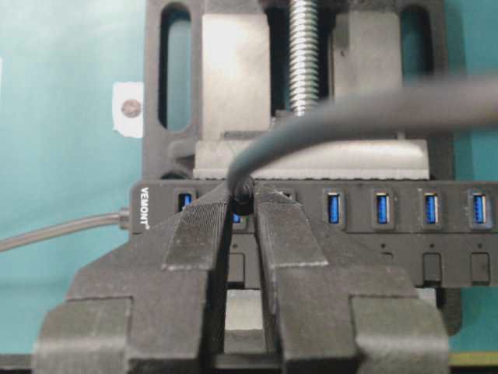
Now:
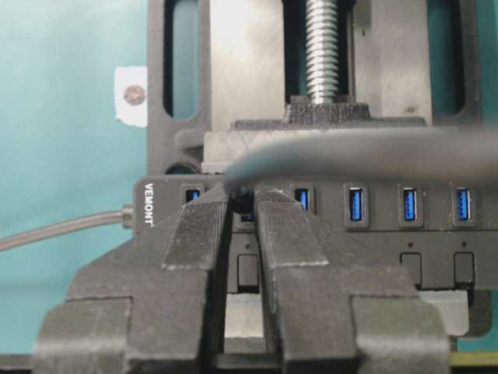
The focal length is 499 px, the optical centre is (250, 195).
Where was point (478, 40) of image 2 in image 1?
[447, 62]
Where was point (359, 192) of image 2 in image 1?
[337, 197]
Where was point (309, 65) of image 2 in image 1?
[292, 82]
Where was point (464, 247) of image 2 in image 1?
[432, 248]
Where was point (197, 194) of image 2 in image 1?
[188, 198]
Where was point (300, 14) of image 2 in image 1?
[285, 37]
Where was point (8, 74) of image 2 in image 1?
[13, 87]
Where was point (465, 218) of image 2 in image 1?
[433, 222]
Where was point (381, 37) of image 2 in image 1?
[358, 58]
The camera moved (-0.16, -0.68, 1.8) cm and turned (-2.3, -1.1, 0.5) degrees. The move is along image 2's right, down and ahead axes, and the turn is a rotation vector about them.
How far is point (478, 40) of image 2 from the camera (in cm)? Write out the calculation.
Same point in image 1: (447, 62)
Lens distortion: small
Without the rotation = (447, 62) rotated by (2.3, 1.1, -0.5) degrees = (459, 37)
Shift in x = 459 − 478 = -19 px
Pixels from centre = 459 − 250 = 209 px
Depth = (focal length × move right − pixels from centre × move ahead) / shift = (499 × (-0.16) − 209 × 1.8) / (-19) = (-79.84 − 376.2) / (-19) = -456.04 / (-19) = 24.0 cm
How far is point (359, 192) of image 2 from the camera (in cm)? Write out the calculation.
Same point in image 1: (337, 197)
Lens distortion: small
Without the rotation = (337, 197) rotated by (2.3, 1.1, -0.5) degrees = (347, 176)
Shift in y = 176 − 192 = -16 px
Pixels from centre = 176 − 195 = -19 px
Depth = (focal length × move down − pixels from centre × move ahead) / shift = (499 × (-0.68) − (-19) × 1.8) / (-16) = (-339.32 − (-34.2)) / (-16) = -305.12 / (-16) = 19.1 cm
